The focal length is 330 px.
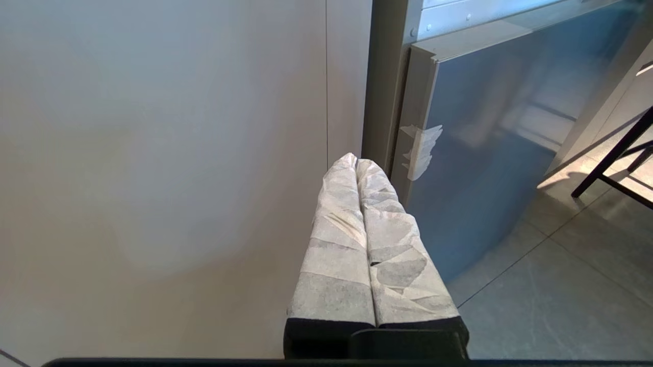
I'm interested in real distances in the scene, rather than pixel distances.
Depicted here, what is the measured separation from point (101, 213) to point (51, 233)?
0.150 ft

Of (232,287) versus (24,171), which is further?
(232,287)

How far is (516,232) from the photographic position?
1.215 m

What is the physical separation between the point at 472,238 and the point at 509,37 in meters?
0.580

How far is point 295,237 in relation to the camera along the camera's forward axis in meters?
0.566

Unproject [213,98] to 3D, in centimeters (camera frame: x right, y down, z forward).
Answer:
(-11.6, -9.1, 33.5)

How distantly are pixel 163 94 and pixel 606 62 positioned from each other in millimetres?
886

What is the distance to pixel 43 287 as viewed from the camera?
13.83 inches

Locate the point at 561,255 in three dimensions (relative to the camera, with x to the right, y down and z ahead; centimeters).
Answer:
(81.6, 23.8, 113.9)

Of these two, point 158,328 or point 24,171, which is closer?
point 24,171

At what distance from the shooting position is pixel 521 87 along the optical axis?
54.8cm

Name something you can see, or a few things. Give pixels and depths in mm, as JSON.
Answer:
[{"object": "beige cabinet", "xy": [152, 152], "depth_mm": 331}]

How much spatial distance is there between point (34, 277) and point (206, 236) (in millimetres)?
177

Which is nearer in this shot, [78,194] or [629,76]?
[78,194]

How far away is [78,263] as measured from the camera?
0.357m

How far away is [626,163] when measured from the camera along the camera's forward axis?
4.868 feet

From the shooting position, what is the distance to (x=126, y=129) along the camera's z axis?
305 mm

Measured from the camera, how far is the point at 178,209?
388 millimetres
